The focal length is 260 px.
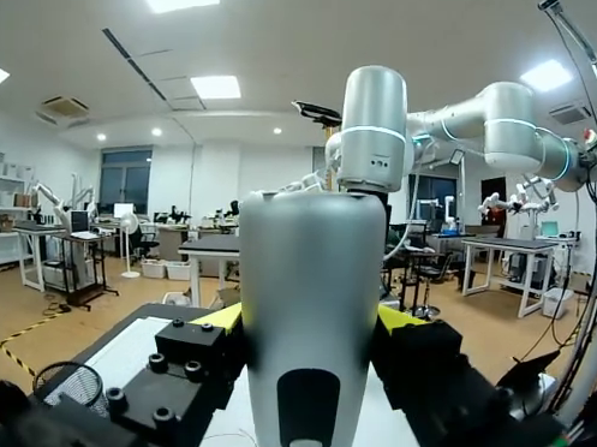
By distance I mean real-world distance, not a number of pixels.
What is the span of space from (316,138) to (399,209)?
2307 mm

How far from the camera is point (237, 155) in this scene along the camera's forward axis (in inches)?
192.42

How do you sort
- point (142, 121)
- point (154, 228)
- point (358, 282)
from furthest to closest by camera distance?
1. point (154, 228)
2. point (142, 121)
3. point (358, 282)

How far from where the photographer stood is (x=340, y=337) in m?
0.078

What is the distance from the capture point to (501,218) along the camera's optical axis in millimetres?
4689

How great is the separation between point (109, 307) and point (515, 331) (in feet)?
13.193

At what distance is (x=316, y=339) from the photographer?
7.7cm

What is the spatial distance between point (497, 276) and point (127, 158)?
7681mm

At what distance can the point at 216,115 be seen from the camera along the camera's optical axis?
140.30 inches

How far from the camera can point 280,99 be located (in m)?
3.262

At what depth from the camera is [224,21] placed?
1.563 metres

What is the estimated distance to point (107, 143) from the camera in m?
4.361

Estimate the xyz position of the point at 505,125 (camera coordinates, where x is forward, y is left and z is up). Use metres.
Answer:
(0.337, -0.391, 0.184)

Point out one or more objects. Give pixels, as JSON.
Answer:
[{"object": "probe", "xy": [310, 391]}]

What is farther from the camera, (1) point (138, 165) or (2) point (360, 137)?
(1) point (138, 165)

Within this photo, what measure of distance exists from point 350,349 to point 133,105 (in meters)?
4.239

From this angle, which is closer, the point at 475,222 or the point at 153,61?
the point at 153,61

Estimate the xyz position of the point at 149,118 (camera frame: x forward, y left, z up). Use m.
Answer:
(3.427, 2.496, 1.704)
